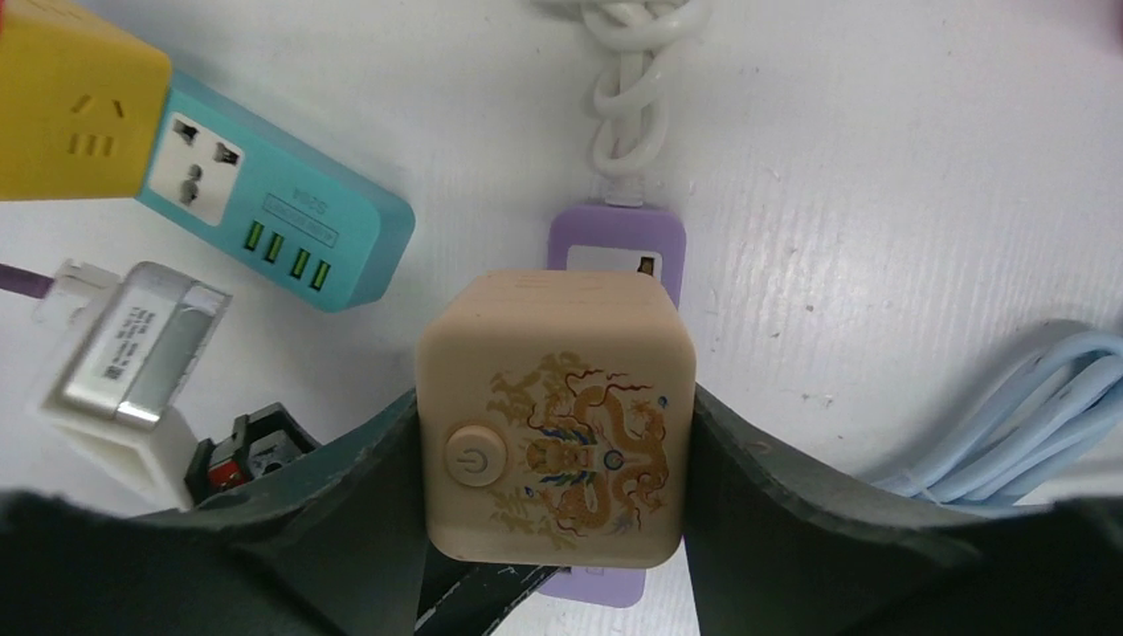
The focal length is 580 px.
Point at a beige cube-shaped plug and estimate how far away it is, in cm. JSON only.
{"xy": [556, 331], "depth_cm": 11.3}
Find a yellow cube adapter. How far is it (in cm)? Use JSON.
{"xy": [66, 119], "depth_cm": 19.2}
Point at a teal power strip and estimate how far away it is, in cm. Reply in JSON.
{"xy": [278, 212], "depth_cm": 22.4}
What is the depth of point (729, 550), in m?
0.098
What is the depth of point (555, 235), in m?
0.232
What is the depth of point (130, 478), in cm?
16.1
